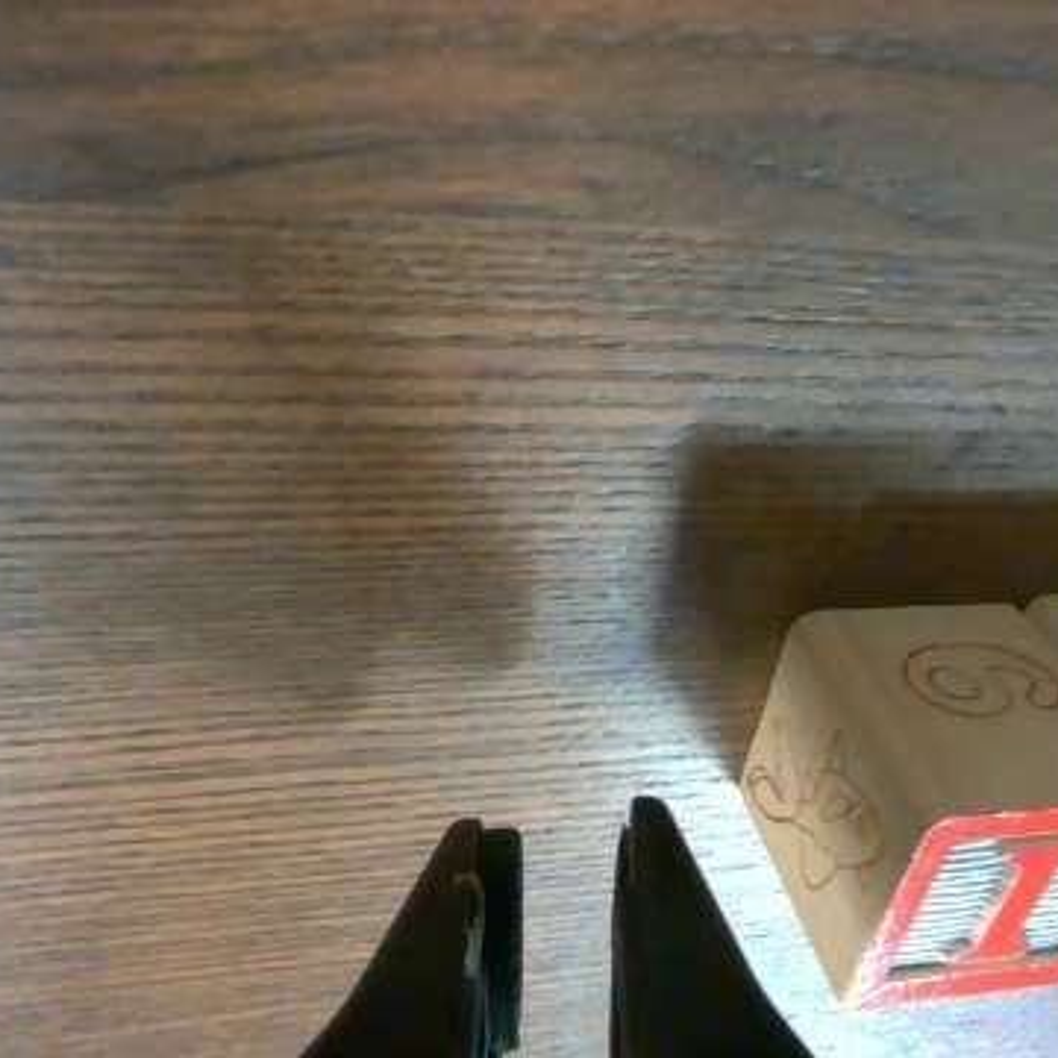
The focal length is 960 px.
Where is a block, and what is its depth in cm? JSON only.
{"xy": [974, 809], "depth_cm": 8.5}
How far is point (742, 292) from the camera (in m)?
0.086
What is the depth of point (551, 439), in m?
0.091
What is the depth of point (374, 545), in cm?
9.4
